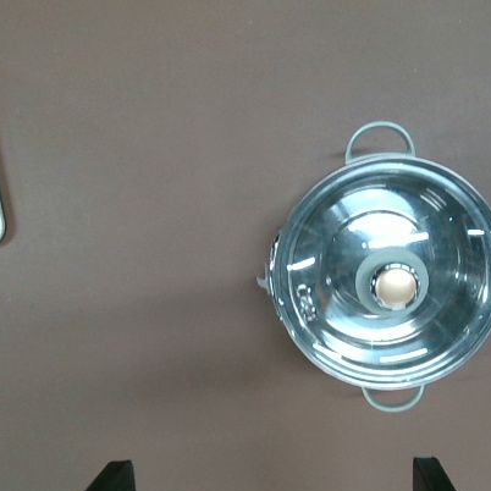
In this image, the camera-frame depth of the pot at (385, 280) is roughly 17 in.
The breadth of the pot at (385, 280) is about 9 in.
